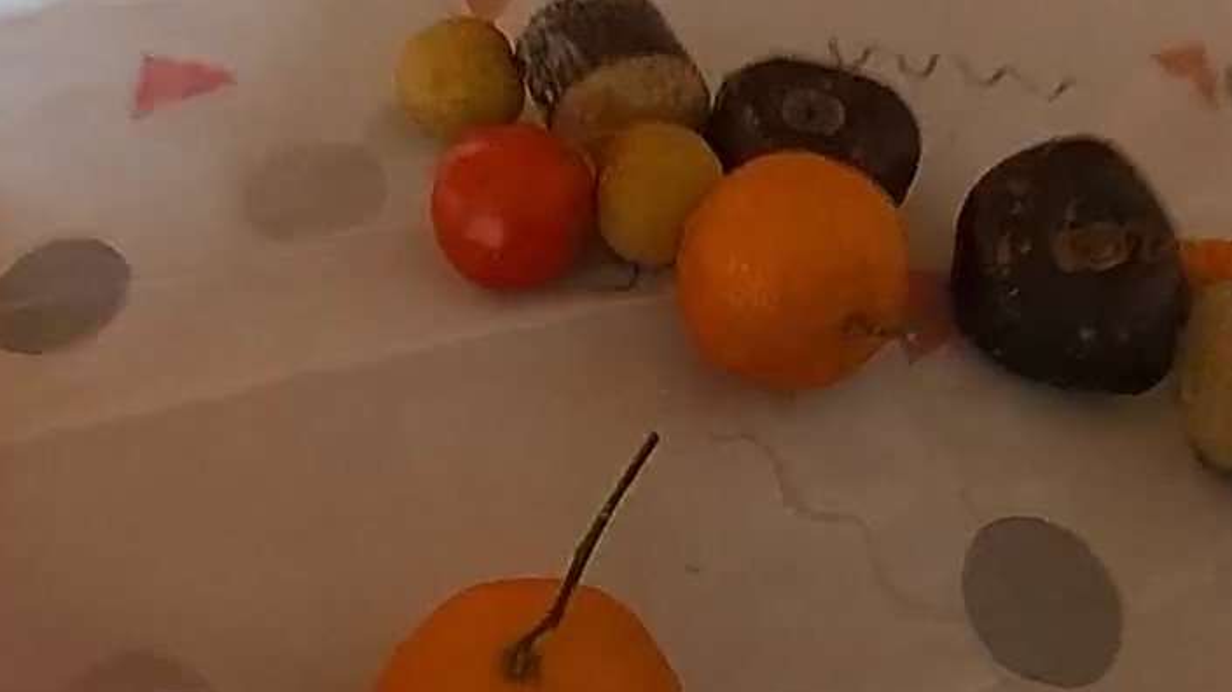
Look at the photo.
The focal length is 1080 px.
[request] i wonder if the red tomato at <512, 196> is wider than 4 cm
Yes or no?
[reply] No.
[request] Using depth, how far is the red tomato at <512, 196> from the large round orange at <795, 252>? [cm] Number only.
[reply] 5.0
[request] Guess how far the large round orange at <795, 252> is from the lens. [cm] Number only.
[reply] 15.8
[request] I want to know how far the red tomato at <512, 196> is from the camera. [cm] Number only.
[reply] 18.2
